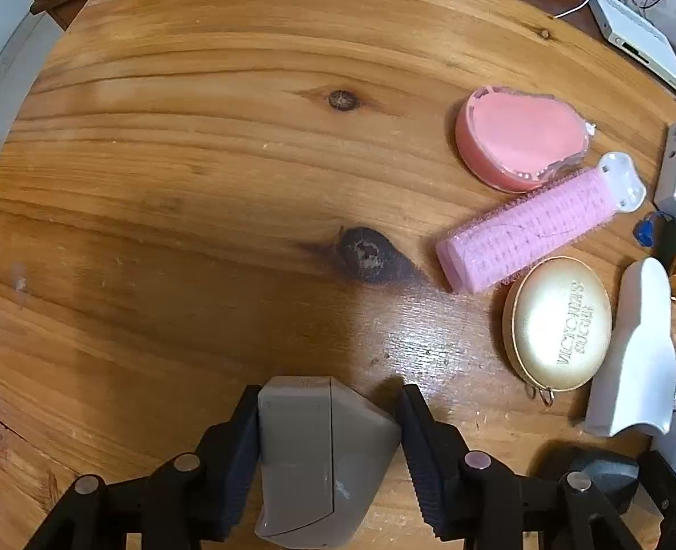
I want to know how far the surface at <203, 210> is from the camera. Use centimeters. 13.1 centimeters
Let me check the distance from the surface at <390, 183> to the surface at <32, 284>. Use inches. 6.9 inches
